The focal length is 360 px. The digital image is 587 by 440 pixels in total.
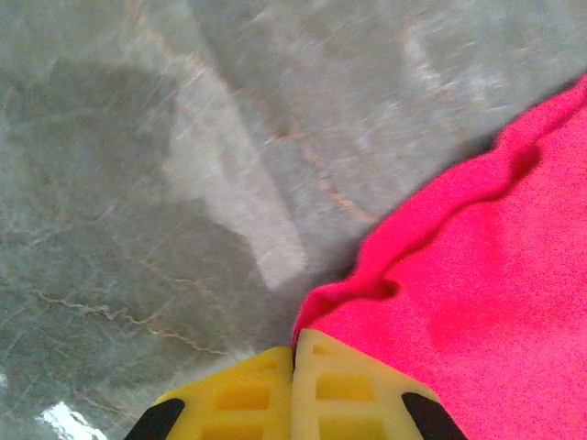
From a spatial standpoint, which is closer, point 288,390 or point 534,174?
point 288,390

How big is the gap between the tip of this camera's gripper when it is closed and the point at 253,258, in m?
0.027

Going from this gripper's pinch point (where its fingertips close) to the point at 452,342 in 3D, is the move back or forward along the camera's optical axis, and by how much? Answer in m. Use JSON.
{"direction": "forward", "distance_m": 0.035}

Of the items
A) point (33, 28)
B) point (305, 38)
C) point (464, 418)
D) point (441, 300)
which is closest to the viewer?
point (33, 28)

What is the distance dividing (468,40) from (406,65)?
2.6cm

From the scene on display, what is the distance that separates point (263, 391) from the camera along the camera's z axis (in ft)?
0.231

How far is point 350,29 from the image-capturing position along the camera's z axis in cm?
9.2

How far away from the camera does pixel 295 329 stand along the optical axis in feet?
0.339

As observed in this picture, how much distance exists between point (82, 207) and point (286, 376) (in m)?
0.054

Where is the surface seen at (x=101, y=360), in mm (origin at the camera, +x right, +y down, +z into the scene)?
(-44, 33, 84)

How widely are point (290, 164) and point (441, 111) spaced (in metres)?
0.055

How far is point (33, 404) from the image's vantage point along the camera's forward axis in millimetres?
80

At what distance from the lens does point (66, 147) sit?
0.233ft

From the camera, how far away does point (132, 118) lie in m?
0.075

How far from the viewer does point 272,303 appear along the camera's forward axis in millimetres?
102

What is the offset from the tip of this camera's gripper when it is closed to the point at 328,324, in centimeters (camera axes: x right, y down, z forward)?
(1.0, -0.5, 1.1)

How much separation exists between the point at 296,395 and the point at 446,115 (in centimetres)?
9.5

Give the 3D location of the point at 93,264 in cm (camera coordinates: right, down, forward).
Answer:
(-4.3, 1.0, 7.8)

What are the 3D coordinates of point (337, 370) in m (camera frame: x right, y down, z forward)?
(0.010, 0.030, 0.072)

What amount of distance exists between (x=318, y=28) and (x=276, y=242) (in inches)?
2.16

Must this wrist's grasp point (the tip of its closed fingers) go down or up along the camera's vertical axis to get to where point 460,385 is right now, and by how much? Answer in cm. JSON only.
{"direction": "down", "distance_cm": 2.9}

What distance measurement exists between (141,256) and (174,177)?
0.020m

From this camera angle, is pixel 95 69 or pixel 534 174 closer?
pixel 95 69

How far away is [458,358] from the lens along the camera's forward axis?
0.132 m

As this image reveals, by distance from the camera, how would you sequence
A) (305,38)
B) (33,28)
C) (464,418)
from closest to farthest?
(33,28) → (305,38) → (464,418)

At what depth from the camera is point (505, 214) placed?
12.8 centimetres

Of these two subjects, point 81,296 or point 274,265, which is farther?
point 274,265
